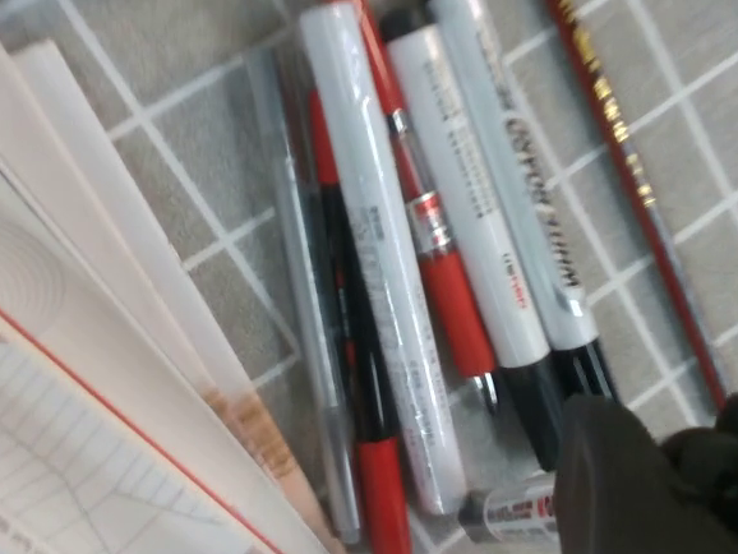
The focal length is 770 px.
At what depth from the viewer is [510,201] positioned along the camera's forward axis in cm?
22.1

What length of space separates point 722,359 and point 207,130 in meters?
0.181

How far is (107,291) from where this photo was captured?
19.5cm

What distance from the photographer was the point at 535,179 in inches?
8.86

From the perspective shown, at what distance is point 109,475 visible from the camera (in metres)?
0.178

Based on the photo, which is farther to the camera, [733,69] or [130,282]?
[733,69]

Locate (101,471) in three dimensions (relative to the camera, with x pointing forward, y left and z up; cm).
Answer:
(17.7, 6.1, -4.5)

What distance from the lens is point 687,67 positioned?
24.6cm

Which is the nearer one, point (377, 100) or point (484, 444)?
point (377, 100)

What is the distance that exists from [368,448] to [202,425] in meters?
0.049

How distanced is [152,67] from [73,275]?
6.0cm

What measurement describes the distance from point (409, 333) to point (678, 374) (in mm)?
104

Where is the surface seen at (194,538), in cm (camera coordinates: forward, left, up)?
(18.3, 4.1, -6.2)

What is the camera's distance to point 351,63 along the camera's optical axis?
20.3 cm

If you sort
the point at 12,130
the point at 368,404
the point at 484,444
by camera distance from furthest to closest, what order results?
the point at 484,444, the point at 368,404, the point at 12,130

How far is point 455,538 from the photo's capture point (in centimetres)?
24.0

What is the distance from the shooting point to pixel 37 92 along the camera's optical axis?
0.201 m

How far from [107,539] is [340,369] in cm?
7.4

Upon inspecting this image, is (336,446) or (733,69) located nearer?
(336,446)

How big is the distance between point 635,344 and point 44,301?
17.6 cm

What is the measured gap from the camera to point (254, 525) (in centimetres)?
19.4

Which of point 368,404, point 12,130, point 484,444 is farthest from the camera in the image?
point 484,444

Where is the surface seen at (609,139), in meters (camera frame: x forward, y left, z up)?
(0.241, -0.074, 0.042)
